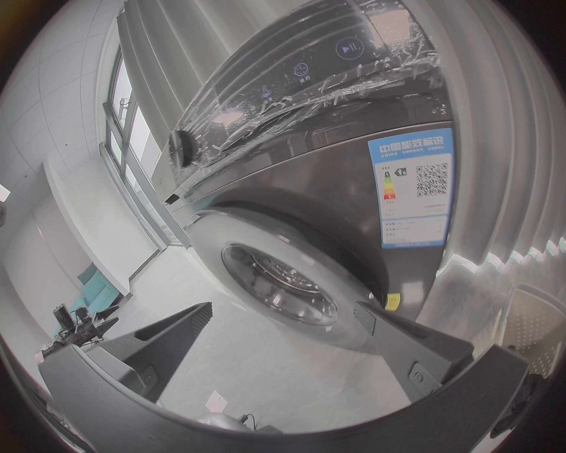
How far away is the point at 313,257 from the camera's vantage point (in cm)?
14.8

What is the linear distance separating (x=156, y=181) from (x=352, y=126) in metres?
0.450

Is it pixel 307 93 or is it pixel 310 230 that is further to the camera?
pixel 310 230

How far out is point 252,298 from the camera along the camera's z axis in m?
0.452

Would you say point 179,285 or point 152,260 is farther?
point 152,260

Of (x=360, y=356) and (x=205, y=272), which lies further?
(x=205, y=272)

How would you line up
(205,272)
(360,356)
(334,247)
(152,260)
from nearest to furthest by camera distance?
(334,247), (360,356), (205,272), (152,260)

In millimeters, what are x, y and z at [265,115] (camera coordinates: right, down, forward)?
(-15, -94, 111)

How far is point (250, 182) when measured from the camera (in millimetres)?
176

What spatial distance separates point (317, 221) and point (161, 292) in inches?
89.21

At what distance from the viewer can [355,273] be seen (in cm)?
15.4

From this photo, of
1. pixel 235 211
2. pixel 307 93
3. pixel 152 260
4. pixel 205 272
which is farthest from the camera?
pixel 152 260

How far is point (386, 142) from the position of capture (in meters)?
0.091

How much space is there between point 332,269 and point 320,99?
5.78 inches

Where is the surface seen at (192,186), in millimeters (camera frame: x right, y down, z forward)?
(-156, -70, 237)

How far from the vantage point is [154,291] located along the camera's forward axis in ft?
5.300

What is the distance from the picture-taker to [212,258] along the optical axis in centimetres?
36.9

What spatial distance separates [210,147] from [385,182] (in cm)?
18.8

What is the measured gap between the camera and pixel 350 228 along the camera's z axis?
0.501ft

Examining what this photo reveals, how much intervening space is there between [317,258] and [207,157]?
17.8 centimetres

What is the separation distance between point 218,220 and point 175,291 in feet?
5.896

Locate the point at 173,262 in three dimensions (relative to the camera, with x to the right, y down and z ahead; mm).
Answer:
(-1806, 601, 2164)

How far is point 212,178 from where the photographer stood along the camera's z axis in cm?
20.1
